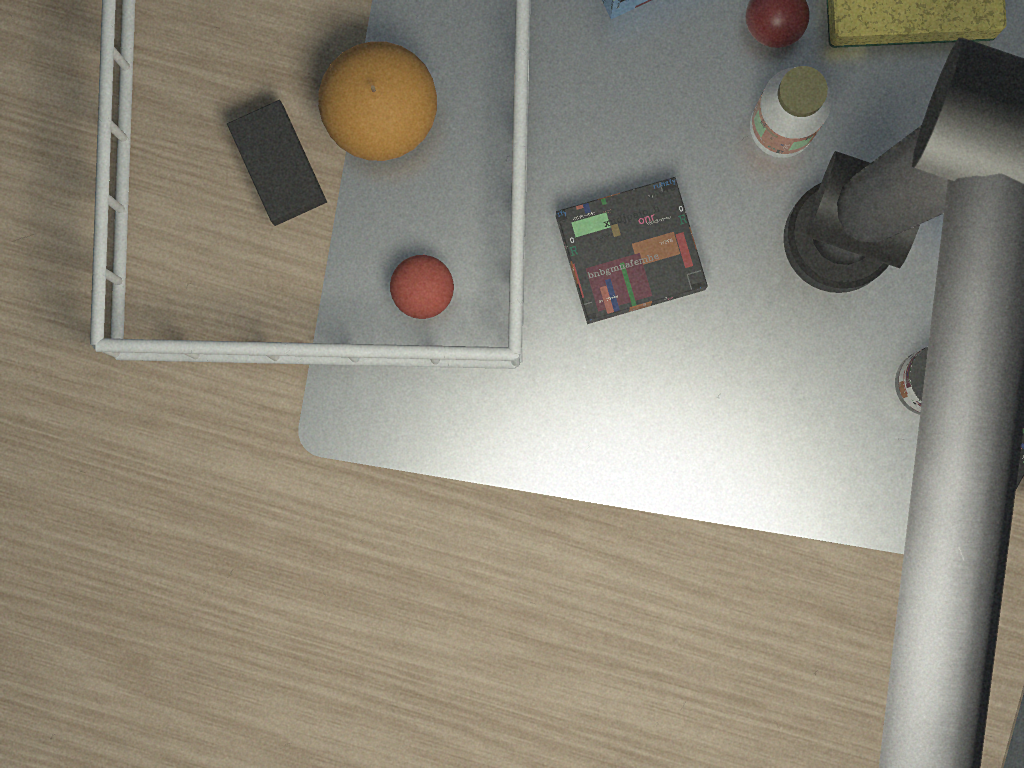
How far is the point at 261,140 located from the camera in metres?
1.503

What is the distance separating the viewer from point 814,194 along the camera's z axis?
1485 mm

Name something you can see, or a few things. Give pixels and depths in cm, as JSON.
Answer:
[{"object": "ball", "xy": [777, 21], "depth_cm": 148.7}, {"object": "bottle", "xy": [790, 111], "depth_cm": 140.6}]

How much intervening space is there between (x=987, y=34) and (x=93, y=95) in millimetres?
607

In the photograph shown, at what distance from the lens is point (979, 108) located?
2.890 ft

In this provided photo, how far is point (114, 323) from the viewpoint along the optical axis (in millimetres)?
1510

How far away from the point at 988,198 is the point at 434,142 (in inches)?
26.89

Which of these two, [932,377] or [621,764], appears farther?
[621,764]

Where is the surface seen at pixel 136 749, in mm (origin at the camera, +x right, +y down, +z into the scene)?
(-252, 245, 1502)

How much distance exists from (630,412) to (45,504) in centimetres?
40.0

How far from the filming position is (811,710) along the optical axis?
149.9 centimetres

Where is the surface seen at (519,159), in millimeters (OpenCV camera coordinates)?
(5, -145, 1445)

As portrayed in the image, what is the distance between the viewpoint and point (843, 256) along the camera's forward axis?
4.738ft

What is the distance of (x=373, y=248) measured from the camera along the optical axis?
1.522m

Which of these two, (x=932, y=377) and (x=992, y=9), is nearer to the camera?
(x=932, y=377)

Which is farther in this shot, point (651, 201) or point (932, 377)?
point (651, 201)

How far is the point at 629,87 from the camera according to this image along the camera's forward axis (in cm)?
152.7

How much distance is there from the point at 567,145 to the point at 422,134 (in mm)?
106
